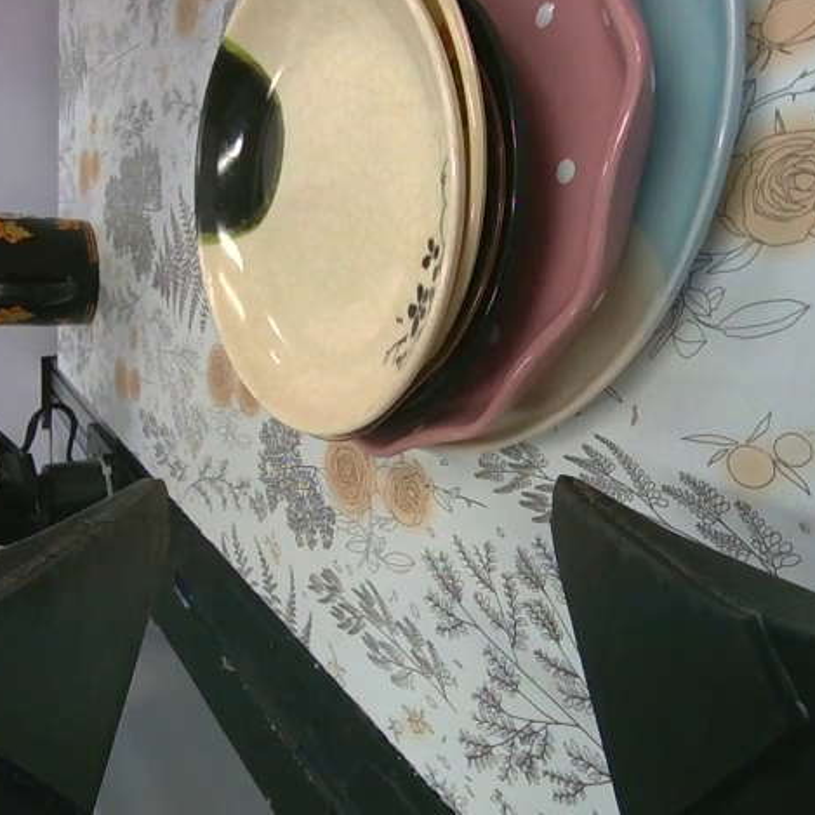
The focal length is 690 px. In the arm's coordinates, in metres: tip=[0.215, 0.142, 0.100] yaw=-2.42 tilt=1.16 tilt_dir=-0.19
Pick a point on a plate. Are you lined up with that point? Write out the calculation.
Plate: at (332, 138)
Where the gripper would land if lowered straight down: (609, 459)
Offset right in the image ≈ -0.072 m
Offset up in the image ≈ 0.103 m
Image right, in the arm's axes = (cos(yaw), sin(yaw)) = (cos(-2.42), sin(-2.42)) = (-0.751, -0.661)
Image up, in the arm's axes = (-sin(yaw), cos(yaw)) = (0.661, -0.751)
Move = offset right · image right + offset up · image up = -0.072 · (-0.751, -0.661) + 0.103 · (0.661, -0.751) = (0.122, -0.030) m
Target = tip + move = (0.215, 0.142) + (0.122, -0.030) = (0.337, 0.112) m
Length of the move = √(0.122² + (-0.030)²) = 0.126 m
Lined up (within 0.02 m)? 0.126 ≥ 0.02, so no
